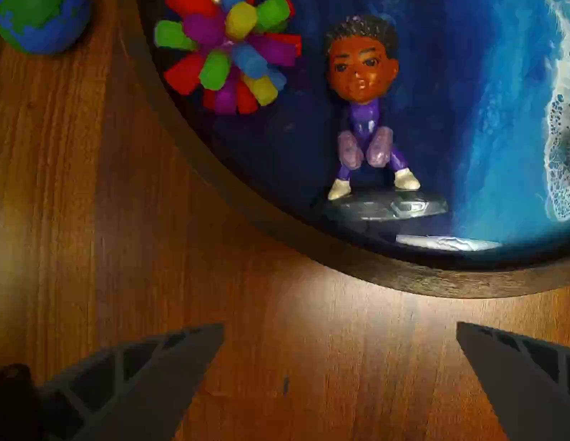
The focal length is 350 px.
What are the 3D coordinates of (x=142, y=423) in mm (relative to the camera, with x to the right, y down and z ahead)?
(-34, 46, 77)

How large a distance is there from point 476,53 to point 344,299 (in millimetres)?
180

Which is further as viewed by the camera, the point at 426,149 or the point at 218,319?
the point at 218,319

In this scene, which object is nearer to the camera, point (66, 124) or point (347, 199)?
point (347, 199)

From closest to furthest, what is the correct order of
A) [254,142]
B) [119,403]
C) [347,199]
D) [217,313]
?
[119,403] < [347,199] < [254,142] < [217,313]

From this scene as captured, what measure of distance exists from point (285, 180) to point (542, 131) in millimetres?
167

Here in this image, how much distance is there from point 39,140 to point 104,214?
77 millimetres

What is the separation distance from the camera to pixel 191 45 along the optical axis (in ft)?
0.530

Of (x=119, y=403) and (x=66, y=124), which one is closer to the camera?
(x=119, y=403)

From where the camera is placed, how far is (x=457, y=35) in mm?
197

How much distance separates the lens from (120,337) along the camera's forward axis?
248 millimetres

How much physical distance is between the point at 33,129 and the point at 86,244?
3.73 inches

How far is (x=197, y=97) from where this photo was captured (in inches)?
8.36

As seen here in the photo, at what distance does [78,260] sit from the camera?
0.817 ft

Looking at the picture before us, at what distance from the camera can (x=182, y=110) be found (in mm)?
191

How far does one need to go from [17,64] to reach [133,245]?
172mm

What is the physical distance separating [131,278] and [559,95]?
1.020 feet

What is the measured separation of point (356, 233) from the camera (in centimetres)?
19.0

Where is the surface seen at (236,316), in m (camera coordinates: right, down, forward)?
(-0.034, 0.064, 0.236)

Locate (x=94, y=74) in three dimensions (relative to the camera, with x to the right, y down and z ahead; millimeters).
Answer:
(-134, -101, 242)

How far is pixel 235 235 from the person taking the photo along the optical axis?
234 millimetres

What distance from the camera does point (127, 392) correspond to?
7.3cm

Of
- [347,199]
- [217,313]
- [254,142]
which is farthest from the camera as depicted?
[217,313]
